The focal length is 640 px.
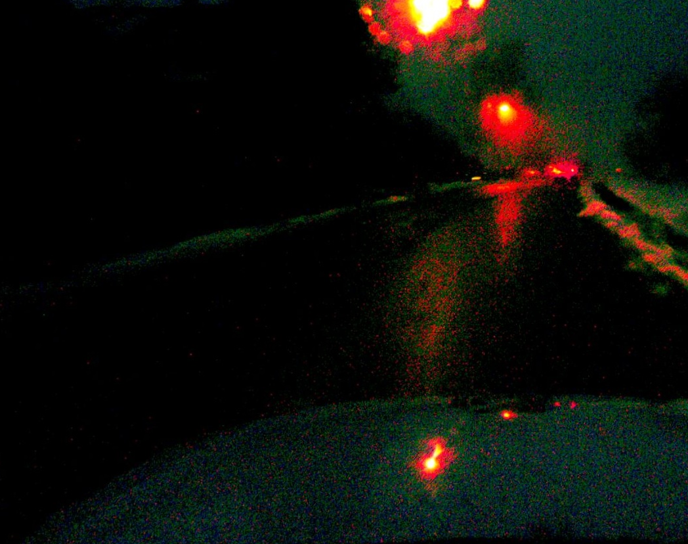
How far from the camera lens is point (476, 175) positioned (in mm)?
48920

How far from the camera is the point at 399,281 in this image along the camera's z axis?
786cm

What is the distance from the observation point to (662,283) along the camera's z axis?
657 centimetres

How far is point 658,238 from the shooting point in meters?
9.15

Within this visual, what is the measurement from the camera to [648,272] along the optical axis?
7.09m

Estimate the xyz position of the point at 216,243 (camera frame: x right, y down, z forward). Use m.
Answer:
(-2.13, -0.53, 11.94)

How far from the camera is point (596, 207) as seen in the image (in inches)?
603

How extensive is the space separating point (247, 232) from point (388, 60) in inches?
954

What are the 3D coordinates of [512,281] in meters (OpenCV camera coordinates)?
(1.99, 0.15, 7.51)

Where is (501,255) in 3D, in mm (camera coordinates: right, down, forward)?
(2335, -204, 9426)

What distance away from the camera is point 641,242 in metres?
8.81

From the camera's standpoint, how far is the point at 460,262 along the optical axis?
9.14 m

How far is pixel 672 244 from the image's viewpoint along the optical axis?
8670 mm

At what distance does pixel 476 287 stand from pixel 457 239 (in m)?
4.20
